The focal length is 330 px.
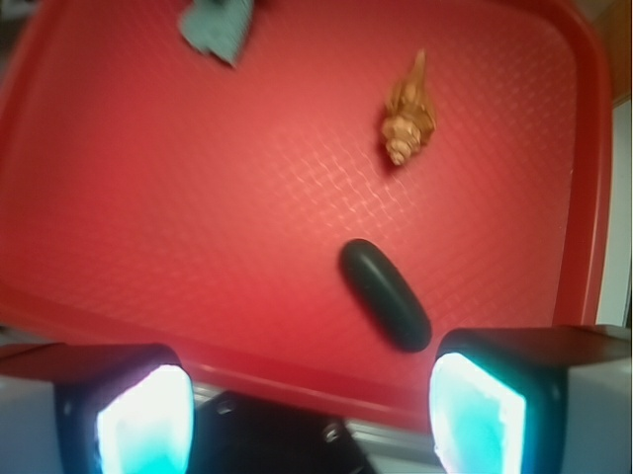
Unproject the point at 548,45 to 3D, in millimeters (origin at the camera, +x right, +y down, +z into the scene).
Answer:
(175, -138, 208)

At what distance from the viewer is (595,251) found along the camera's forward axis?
0.583 ft

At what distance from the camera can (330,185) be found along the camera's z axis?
0.669 ft

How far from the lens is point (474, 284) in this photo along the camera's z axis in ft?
0.645

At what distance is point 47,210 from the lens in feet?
0.669

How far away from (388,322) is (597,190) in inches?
5.95

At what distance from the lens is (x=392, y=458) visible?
0.183m

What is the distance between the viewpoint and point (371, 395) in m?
0.184

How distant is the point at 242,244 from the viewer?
0.661 ft

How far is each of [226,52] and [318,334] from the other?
7.45 inches

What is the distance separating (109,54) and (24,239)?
13.8 centimetres

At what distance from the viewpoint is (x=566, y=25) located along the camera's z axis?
0.649 feet

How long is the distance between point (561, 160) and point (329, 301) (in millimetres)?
178

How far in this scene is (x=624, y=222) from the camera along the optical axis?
194 mm

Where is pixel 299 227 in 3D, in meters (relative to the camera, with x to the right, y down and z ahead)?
(-0.001, -0.009, 0.202)

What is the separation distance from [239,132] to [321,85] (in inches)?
2.42

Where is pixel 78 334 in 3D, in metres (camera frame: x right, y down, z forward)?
(-0.132, 0.055, 0.186)

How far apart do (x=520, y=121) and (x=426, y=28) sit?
0.292ft
